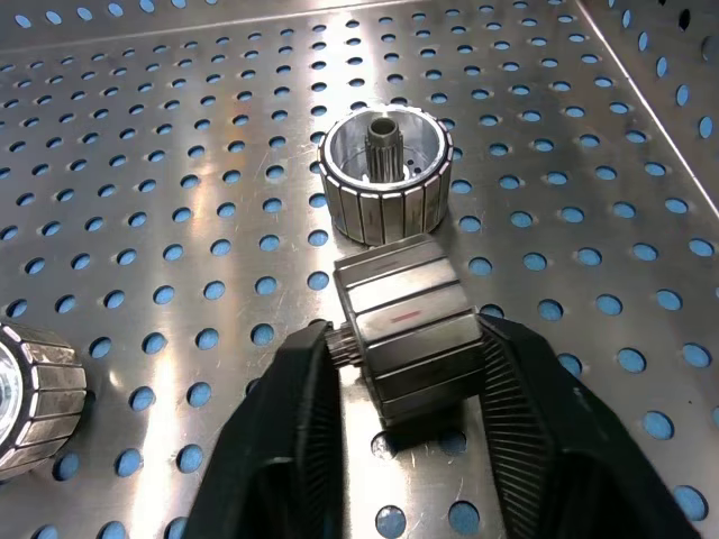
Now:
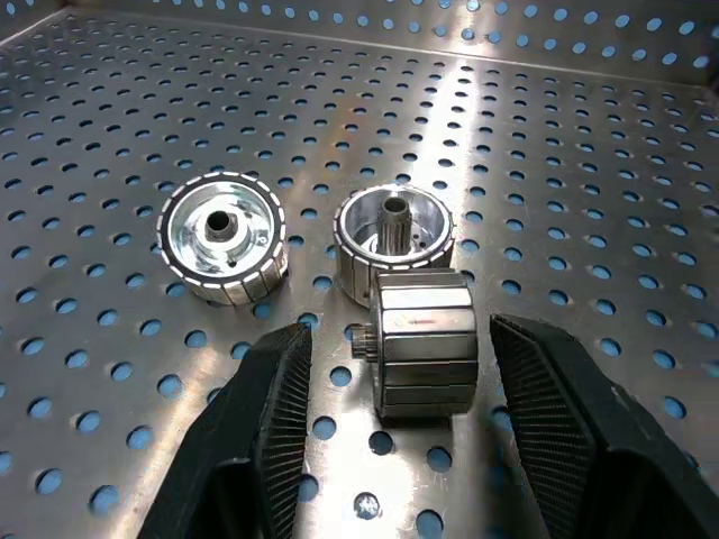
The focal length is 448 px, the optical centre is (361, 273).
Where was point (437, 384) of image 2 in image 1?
on the gripper
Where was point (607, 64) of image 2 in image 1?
out of view
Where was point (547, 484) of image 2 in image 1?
on the gripper
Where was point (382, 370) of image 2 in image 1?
on the gripper
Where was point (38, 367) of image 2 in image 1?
out of view
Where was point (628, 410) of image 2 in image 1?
on the gripper
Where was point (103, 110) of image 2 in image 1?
out of view
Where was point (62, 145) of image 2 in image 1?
out of view
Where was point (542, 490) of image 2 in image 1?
on the gripper
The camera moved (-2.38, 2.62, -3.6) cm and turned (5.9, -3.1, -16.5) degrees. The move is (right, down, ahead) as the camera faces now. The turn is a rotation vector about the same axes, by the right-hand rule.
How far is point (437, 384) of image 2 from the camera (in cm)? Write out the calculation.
Same point in image 1: it moves with the camera, so can't triangulate
Depth by eye ≈ 10.0 cm
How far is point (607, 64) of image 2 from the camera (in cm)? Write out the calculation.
Same point in image 1: out of view, so can't triangulate
Depth by eye ≈ 23.5 cm
